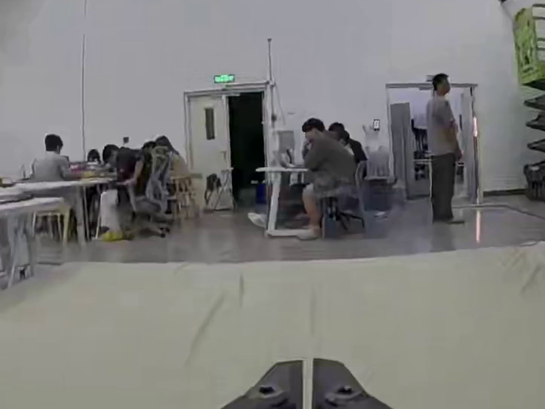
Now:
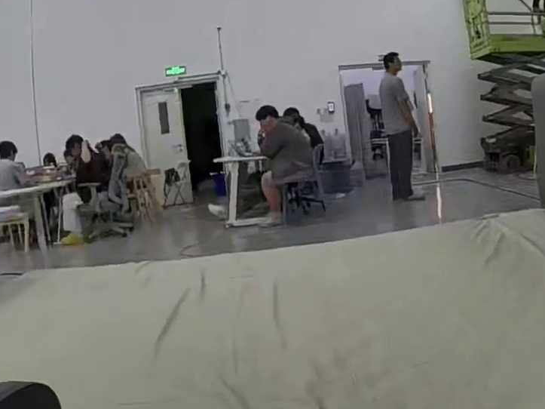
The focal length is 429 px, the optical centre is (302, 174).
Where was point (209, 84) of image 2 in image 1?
[257, 93]
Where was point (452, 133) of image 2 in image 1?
[496, 159]
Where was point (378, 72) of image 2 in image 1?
[426, 93]
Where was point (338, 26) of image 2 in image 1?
[388, 44]
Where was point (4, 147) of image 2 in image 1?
[50, 140]
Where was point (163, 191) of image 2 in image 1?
[204, 195]
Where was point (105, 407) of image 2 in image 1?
[139, 399]
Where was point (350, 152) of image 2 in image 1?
[392, 171]
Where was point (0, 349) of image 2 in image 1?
[36, 334]
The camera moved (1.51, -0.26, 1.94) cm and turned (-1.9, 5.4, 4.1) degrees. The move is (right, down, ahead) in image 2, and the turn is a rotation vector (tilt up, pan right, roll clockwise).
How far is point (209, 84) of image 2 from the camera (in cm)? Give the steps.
In image 1: (257, 93)
Lens distortion: small
Corrected for the turn = (257, 93) rotated by (1.9, -5.4, -4.1) degrees = (209, 82)
Disparity in y = 82 − 84 = -2 px, too small to triangulate
Depth by eye ≈ 712.0 cm
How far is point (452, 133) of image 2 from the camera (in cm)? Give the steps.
In image 1: (496, 159)
Lens distortion: too large to triangulate
Depth by eye ≈ 764.3 cm
